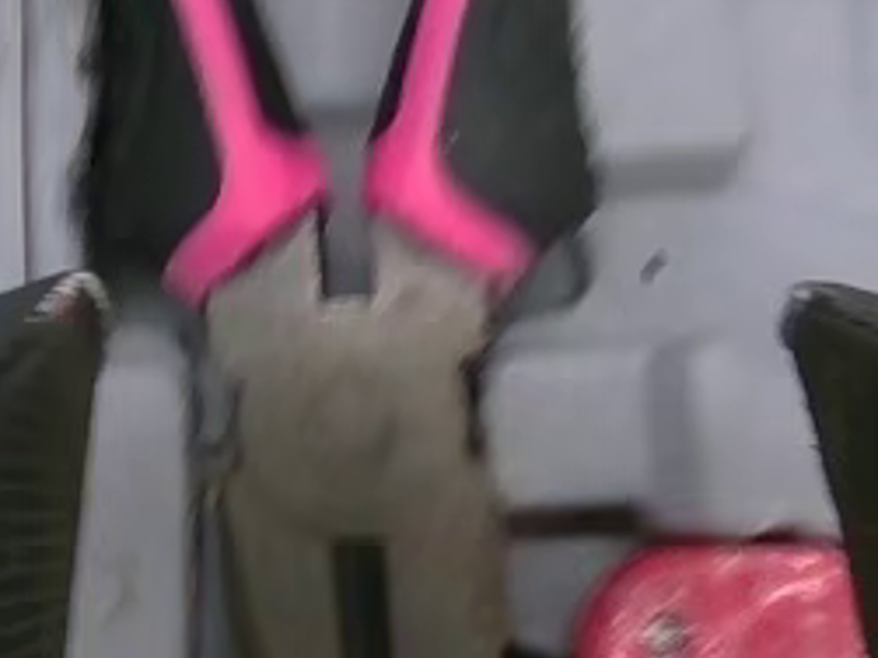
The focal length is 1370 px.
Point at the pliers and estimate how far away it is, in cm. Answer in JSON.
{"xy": [358, 505], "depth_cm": 13.0}
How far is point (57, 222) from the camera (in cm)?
13.6
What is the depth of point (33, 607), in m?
0.084
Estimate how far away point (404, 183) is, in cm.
13.2
